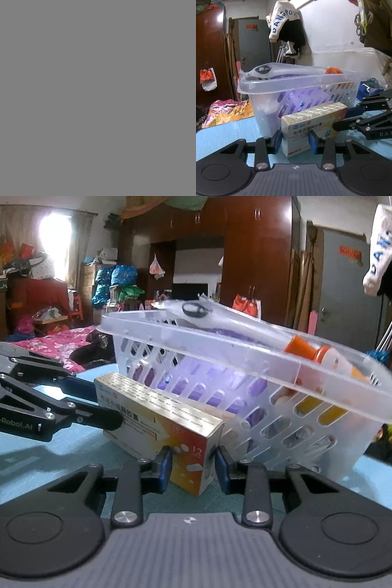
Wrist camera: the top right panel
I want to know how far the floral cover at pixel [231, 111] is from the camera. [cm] Around 94 cm.
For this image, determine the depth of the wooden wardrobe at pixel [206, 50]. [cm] Depth: 152 cm.
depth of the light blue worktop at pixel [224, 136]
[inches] The light blue worktop at pixel [224, 136] sits about 9 in away.
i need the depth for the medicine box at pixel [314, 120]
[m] I'd say 0.15 m.
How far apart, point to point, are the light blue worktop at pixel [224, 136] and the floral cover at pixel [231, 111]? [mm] Approximately 826 mm.
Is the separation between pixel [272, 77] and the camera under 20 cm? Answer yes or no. No
